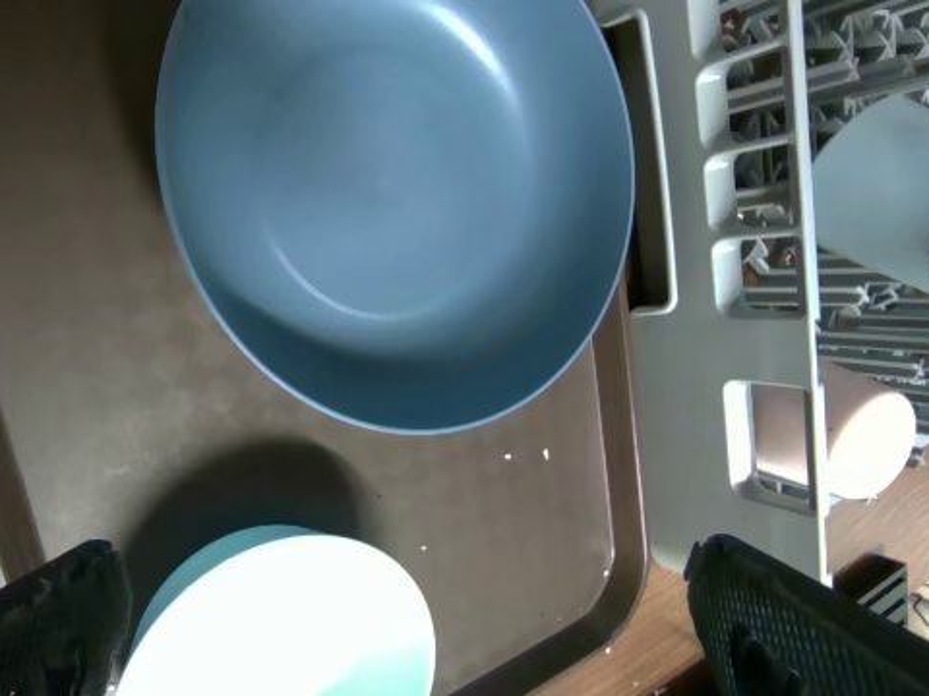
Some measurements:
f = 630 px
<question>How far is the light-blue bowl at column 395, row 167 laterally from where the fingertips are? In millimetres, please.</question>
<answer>left 3</answer>
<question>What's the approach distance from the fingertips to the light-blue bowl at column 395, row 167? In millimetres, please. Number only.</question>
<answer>211</answer>
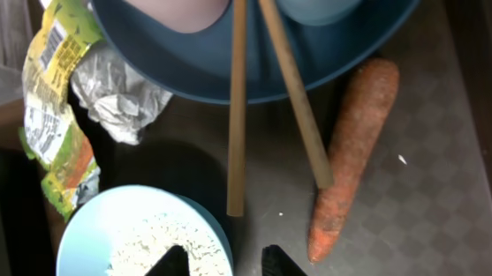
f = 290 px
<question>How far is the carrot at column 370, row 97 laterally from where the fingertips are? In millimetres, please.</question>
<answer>right 81</answer>
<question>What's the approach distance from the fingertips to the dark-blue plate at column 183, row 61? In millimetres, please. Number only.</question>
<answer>142</answer>
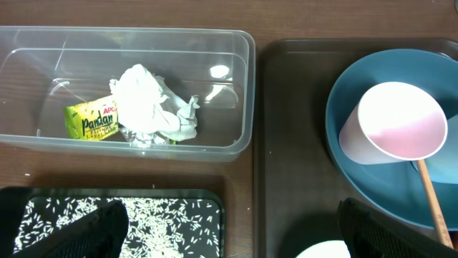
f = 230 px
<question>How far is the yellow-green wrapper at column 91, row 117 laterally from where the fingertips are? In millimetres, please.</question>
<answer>left 186</answer>
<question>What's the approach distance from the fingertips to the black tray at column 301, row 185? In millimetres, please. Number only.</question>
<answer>152</answer>
